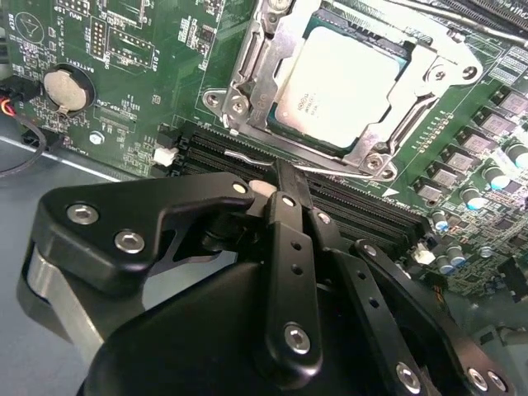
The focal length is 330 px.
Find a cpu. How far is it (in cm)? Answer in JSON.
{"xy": [342, 87], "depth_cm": 13.5}
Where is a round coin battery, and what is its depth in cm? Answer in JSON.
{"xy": [67, 87], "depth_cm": 15.2}
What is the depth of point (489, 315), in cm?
21.0
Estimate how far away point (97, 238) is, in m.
0.067
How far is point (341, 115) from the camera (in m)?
0.143
